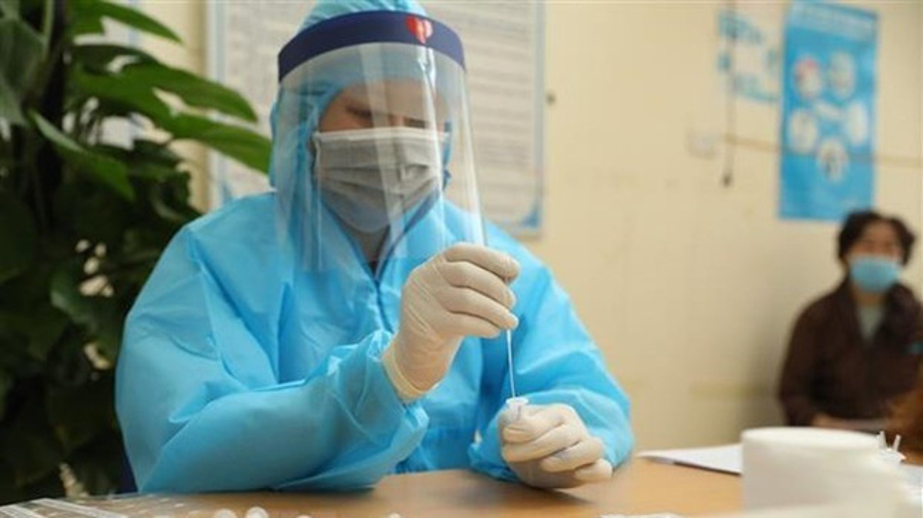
Which of the blue protective gown at pixel <321, 369> and the green plant leaf at pixel <190, 88> is the camera farther from?
A. the blue protective gown
B. the green plant leaf
B
Tell me how far into the scene the white latex glove at pixel <448, 314> sits, measured from the camera.
A. 4.73 m
B. 1.62 m
C. 2.31 m
D. 3.31 m
B
Roughly how far is the green plant leaf at pixel <190, 88> from pixel <31, 398> in the actual scene?
A. 1.03 m
B. 0.51 m
B
